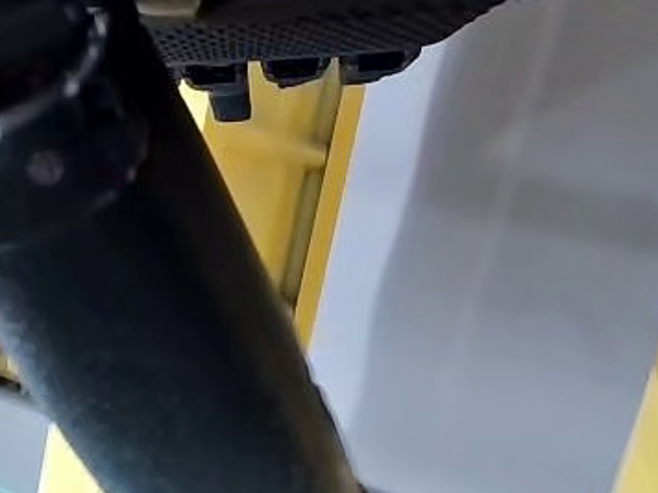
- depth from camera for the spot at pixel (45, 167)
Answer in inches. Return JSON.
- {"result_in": 2}
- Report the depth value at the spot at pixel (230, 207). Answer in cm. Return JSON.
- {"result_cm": 7}
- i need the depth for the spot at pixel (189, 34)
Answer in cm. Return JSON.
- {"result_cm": 7}
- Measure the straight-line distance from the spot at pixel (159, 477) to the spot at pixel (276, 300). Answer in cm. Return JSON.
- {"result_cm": 3}
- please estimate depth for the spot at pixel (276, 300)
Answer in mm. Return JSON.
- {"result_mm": 74}
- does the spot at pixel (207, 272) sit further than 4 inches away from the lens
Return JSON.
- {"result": false}
